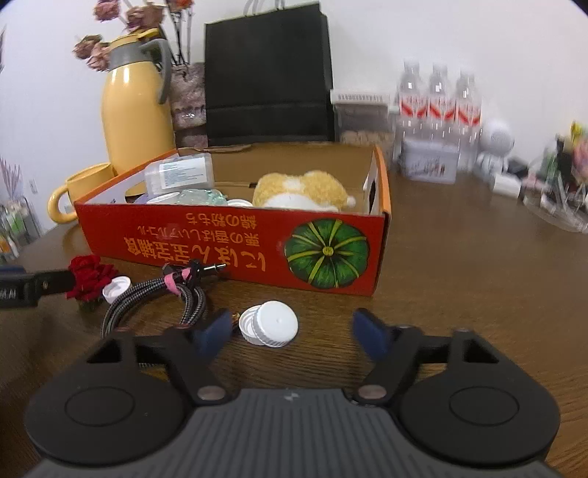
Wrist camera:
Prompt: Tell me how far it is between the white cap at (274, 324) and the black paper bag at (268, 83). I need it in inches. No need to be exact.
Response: approx 18 in

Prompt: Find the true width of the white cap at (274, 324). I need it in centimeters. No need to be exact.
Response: Around 3 cm, I'd say.

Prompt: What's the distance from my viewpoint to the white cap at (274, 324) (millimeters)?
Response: About 167 mm.

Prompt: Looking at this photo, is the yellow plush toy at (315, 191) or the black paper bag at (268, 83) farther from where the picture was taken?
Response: The black paper bag is the farther one.

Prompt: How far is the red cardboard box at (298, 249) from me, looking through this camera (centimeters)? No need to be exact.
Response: Approximately 19 cm.

